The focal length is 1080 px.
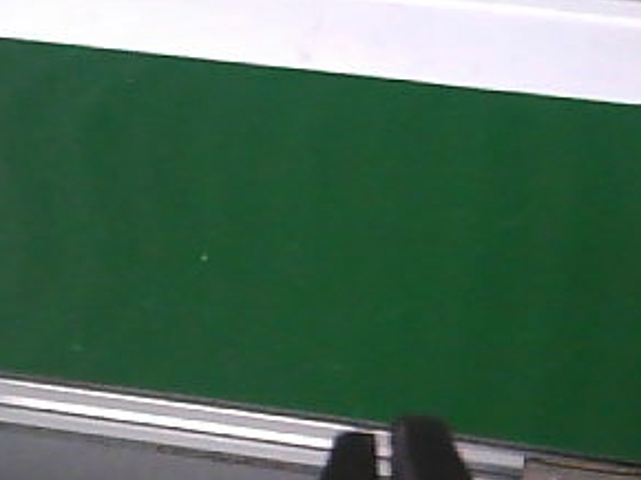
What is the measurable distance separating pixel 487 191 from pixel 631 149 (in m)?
0.053

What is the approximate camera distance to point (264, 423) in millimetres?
299

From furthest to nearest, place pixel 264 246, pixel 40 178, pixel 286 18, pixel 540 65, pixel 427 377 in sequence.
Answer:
pixel 286 18 > pixel 540 65 > pixel 40 178 > pixel 264 246 > pixel 427 377

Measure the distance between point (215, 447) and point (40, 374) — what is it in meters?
0.053

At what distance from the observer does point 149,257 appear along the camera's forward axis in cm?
33.7

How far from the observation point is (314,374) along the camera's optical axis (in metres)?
0.303

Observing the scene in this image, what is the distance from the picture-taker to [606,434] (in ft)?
0.925

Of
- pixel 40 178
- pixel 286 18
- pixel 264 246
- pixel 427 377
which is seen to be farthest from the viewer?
pixel 286 18

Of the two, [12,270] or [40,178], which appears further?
[40,178]

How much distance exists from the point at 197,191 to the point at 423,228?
0.075 meters

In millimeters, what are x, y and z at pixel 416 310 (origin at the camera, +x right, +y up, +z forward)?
(28, -21, 316)

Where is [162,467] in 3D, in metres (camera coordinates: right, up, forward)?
(-0.046, -0.067, 0.325)

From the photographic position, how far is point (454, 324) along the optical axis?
312 mm

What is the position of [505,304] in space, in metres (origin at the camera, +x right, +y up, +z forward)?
(0.054, -0.019, 0.315)

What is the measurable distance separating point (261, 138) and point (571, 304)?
122 millimetres

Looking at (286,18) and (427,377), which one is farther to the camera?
(286,18)

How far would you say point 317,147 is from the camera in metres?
0.367

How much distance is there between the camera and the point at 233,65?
398mm

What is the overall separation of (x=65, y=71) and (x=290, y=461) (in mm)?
179

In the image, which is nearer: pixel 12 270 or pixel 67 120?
pixel 12 270

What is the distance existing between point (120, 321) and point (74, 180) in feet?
0.212

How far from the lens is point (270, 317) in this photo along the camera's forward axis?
318 mm

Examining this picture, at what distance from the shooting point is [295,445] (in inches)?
11.78
